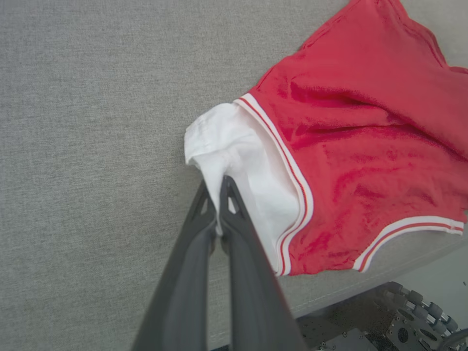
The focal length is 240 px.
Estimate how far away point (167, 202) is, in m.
0.18
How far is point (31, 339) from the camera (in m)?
0.15
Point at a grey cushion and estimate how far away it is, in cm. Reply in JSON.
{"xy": [56, 89], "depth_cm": 17.8}
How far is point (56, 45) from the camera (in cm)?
18.7
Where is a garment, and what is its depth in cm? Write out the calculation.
Position in the image: (366, 144)
Edges: (291, 55), (425, 230)
Apparent size = sqrt((425 - 291)^2 + (230 - 55)^2) = 220 px
Actual size: about 21.7 cm
Distance from the camera = focal length * actual size / apparent size = 240 * 21.7 / 220 = 23.7 cm
